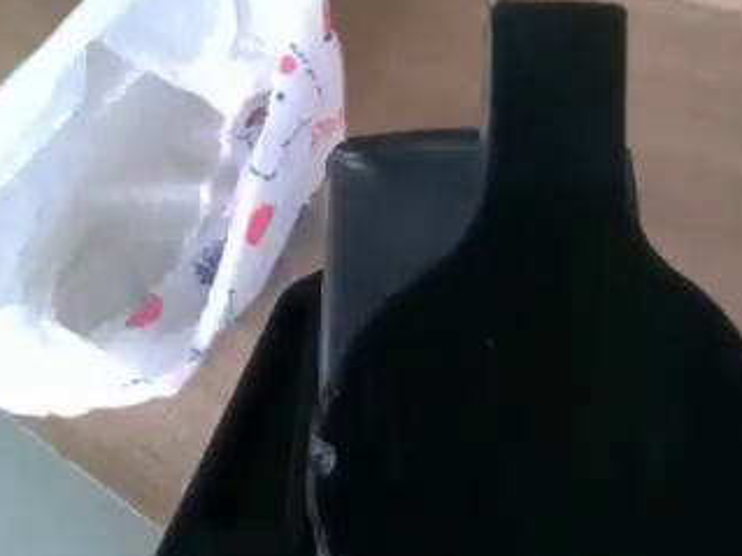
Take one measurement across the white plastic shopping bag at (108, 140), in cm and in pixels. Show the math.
Actual size ~ 19.2 cm
Endpoints: (21, 68), (269, 272)
Size in pixels = sqrt((269 - 21)**2 + (272 - 68)**2) = 321 px
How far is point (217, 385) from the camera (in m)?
0.51
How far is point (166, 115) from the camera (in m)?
0.60
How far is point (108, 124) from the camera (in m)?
0.59
